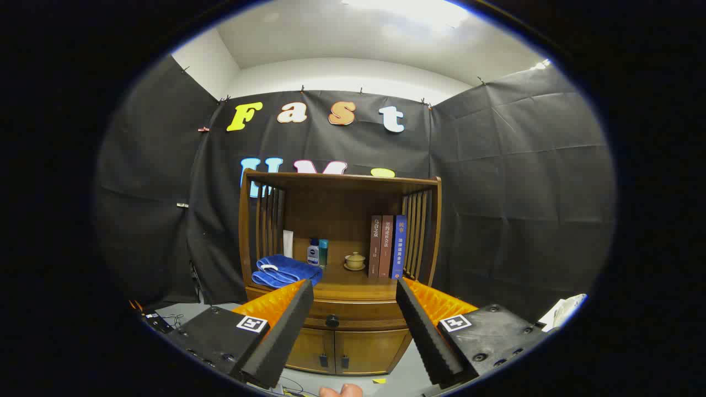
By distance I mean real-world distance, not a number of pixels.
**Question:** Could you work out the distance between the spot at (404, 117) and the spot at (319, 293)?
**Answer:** 151.0 centimetres

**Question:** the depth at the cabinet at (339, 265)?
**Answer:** 74.9 centimetres

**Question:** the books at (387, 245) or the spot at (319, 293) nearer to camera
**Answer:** The spot at (319, 293)

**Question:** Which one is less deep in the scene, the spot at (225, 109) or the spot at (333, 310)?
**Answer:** The spot at (333, 310)

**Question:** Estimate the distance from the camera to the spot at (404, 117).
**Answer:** 131.3 centimetres

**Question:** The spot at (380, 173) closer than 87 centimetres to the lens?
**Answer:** No

